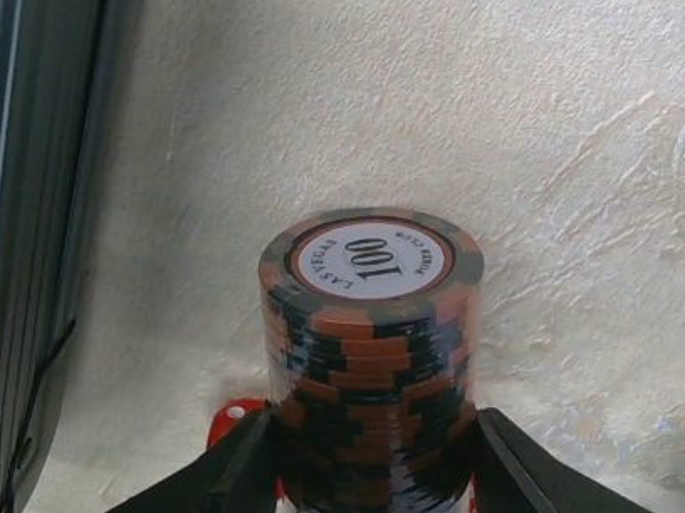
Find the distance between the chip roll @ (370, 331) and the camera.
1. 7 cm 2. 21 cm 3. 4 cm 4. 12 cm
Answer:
4
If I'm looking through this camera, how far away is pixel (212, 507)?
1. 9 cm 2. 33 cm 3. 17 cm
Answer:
1
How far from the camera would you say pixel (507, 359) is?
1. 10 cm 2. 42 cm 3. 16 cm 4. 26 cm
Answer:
3
